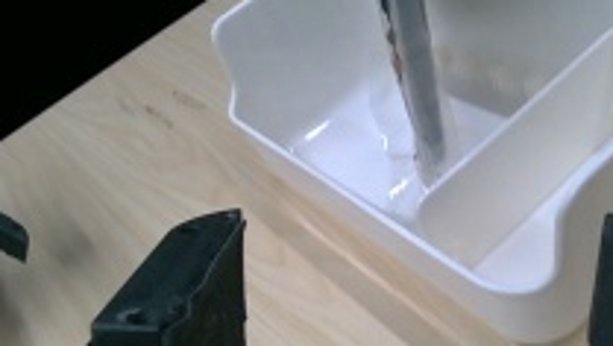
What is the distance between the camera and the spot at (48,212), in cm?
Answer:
45.9 cm
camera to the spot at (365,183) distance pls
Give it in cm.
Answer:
34.7 cm
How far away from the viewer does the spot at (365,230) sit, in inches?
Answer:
12.0 in
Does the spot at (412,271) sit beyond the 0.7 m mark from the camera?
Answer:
no
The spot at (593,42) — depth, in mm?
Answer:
287 mm
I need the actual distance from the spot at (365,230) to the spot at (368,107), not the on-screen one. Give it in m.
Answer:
0.116 m
